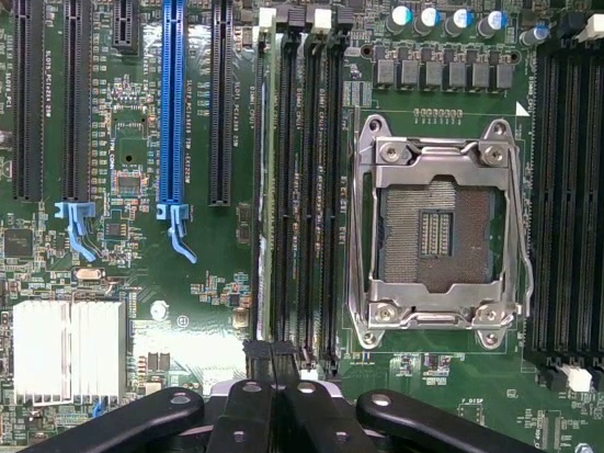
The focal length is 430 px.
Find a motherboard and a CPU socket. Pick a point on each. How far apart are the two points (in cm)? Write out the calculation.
Motherboard: pixel (179, 159), depth ≈ 18.3 cm
CPU socket: pixel (440, 259), depth ≈ 19.0 cm
Offset in the image plane ≈ 12.1 cm
Depth offset = 19.0 − 18.3 = 0.7 cm
Straight-line distance = √(offset in the image plane² + depth offset²) = √(12.1² + 0.7²) = 12.1 cm
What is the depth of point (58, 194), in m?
0.186
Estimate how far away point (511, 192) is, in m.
0.190
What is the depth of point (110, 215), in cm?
18.7
